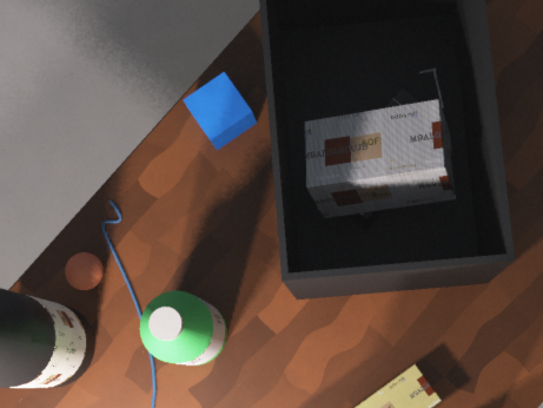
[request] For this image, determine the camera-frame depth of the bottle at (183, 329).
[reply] 103.6 centimetres
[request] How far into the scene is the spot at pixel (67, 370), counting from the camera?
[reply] 112.6 centimetres
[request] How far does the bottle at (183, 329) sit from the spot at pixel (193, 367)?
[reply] 16.3 centimetres
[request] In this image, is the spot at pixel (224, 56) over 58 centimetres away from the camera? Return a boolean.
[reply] true
